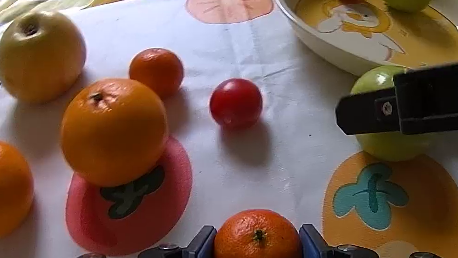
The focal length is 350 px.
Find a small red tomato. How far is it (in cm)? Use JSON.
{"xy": [237, 98], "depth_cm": 19.8}
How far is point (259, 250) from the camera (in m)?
0.12
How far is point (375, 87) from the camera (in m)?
0.17
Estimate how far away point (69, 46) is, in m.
0.22
